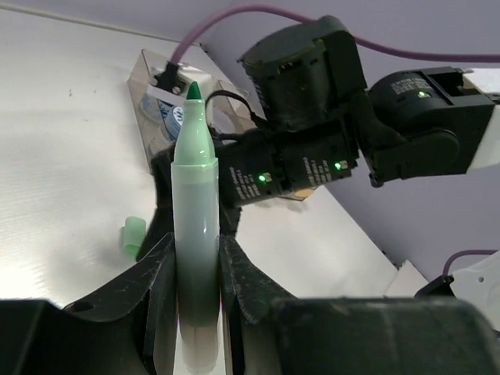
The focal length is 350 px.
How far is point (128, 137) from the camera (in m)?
0.50
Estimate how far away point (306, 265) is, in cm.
53.8
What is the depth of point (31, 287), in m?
0.30
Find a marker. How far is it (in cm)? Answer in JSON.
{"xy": [195, 166], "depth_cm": 10.9}
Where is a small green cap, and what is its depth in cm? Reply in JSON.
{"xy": [134, 229], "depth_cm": 38.5}
